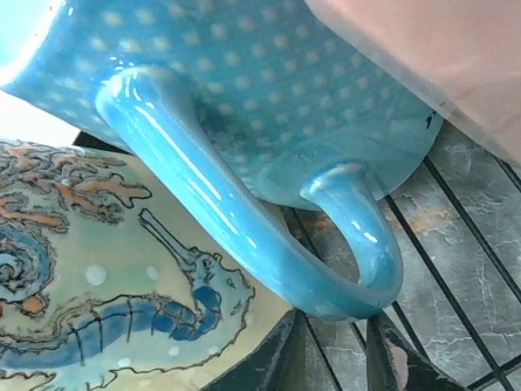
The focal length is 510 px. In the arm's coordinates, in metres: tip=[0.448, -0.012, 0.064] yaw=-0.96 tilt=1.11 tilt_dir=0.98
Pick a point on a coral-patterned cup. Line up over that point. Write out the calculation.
Coral-patterned cup: at (41, 293)
Spot straight below the gripper: (407, 321)
Error right in the image: about -0.041 m
Error up in the image: about 0.008 m
Image right, in the arm's axes = (cos(yaw), sin(yaw)) = (cos(-0.96), sin(-0.96)) = (0.574, -0.819)
Image up, in the arm's axes = (-sin(yaw), cos(yaw)) = (0.819, 0.574)
Move = error right * image right + error up * image up = -0.041 * (0.574, -0.819) + 0.008 * (0.819, 0.574) = (-0.017, 0.038) m
New position = tip + move = (0.448, -0.012) + (-0.017, 0.038) = (0.431, 0.026) m
Length of the move = sqrt((-0.017)^2 + 0.038^2) = 0.042 m
Lined up before the move (within 0.02 m)? 0.042 >= 0.02, so no
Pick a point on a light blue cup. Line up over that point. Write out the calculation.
Light blue cup: at (192, 66)
Spot straight below the gripper: (407, 321)
Error right in the image: about 0.012 m (measured parallel to the ground, though from here the point appears left of the landing spot)
Error up in the image: about 0.050 m
Image right, in the arm's axes = (cos(yaw), sin(yaw)) = (cos(-0.96), sin(-0.96)) = (0.574, -0.819)
Image up, in the arm's axes = (-sin(yaw), cos(yaw)) = (0.819, 0.574)
Move = error right * image right + error up * image up = 0.012 * (0.574, -0.819) + 0.050 * (0.819, 0.574) = (0.048, 0.019) m
New position = tip + move = (0.448, -0.012) + (0.048, 0.019) = (0.496, 0.007) m
Length of the move = sqrt(0.048^2 + 0.019^2) = 0.052 m
Lined up before the move (within 0.02 m)? 0.052 >= 0.02, so no
